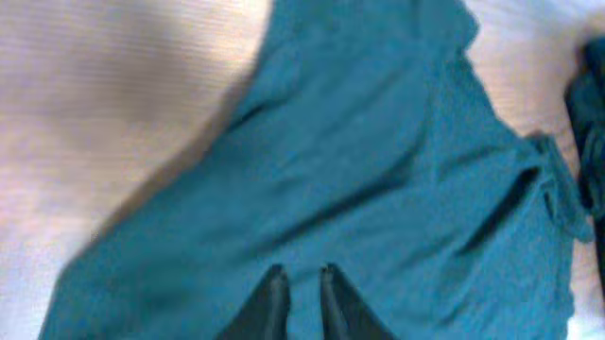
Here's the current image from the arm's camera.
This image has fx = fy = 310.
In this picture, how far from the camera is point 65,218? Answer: ~19.1 cm
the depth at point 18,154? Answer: ~18.6 cm
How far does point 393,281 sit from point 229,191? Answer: ~17.3 cm
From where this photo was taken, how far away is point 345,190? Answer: ~28.0 cm
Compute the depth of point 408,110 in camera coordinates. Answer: ~32.6 cm
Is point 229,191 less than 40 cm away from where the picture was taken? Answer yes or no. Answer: Yes
